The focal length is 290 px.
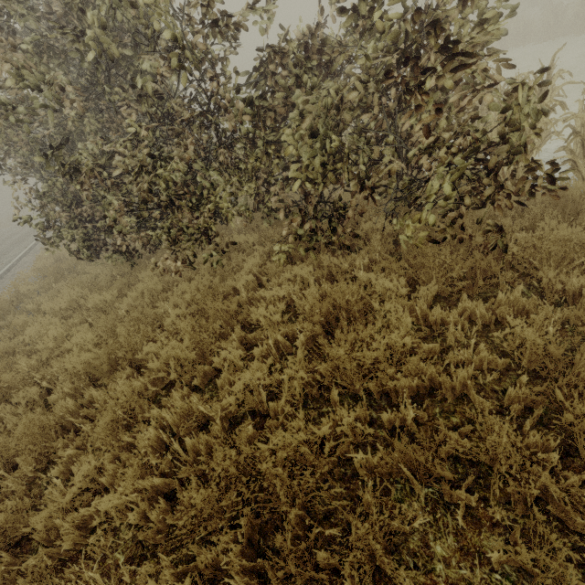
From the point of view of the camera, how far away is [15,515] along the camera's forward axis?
302cm

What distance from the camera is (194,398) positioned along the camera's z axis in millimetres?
3373

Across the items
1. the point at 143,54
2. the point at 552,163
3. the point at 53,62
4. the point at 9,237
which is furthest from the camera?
the point at 9,237

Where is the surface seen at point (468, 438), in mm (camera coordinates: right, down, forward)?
(1529, 1267, 2541)

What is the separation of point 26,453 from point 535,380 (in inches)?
218

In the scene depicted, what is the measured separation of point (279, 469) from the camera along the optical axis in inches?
83.0

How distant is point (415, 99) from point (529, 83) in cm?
151

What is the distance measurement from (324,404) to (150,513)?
1.86m

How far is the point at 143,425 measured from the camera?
11.2ft

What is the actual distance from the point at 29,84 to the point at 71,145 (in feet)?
13.0

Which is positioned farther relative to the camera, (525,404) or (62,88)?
(62,88)

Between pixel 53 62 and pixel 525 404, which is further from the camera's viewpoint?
pixel 53 62

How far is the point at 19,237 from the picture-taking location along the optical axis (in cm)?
1938

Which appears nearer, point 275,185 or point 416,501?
point 416,501

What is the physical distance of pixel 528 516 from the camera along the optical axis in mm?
2047

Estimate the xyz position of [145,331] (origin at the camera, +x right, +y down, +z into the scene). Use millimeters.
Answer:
(-2445, 647, 4875)

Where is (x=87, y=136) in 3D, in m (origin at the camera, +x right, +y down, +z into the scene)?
(-4.29, -3.26, 6.11)

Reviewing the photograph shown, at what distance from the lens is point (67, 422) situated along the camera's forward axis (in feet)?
13.3

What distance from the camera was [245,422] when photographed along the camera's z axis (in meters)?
3.36

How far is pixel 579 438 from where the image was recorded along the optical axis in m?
2.10

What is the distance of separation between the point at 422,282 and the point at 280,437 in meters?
2.84

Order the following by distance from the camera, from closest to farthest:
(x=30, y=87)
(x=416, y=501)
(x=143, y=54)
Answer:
(x=416, y=501)
(x=30, y=87)
(x=143, y=54)

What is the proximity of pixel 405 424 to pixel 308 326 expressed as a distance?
1601 millimetres
